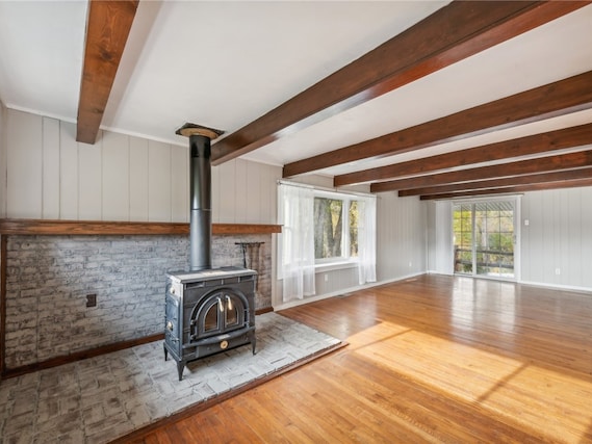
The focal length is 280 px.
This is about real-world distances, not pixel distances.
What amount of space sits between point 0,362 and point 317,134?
3429 millimetres

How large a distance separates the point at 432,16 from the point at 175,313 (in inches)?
106

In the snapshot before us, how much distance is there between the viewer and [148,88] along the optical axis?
2.08 metres

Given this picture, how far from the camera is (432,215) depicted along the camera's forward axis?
8.02m

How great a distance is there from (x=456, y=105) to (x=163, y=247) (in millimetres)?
3206

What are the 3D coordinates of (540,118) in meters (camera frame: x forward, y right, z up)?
(2.00, 1.75, 0.74)

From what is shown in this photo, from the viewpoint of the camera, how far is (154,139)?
321 centimetres

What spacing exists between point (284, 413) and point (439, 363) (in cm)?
164

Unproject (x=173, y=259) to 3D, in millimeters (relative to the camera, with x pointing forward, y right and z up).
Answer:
(3293, -1425, -435)

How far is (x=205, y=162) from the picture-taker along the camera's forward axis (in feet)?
9.45

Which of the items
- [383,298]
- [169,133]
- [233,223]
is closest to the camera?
[169,133]

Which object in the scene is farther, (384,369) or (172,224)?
(172,224)

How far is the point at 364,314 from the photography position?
4209mm

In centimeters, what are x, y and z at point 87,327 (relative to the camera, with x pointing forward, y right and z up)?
(275, -201, -102)

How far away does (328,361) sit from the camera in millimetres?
2765

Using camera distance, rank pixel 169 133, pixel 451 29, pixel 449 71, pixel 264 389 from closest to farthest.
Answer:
1. pixel 451 29
2. pixel 449 71
3. pixel 264 389
4. pixel 169 133

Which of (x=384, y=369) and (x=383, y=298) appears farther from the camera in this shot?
(x=383, y=298)

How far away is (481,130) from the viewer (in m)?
2.29

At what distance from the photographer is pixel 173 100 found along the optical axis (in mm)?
2259

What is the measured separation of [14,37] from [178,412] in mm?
2443

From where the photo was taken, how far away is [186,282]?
7.79 feet

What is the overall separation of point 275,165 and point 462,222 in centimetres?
575

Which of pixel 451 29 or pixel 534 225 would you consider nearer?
pixel 451 29
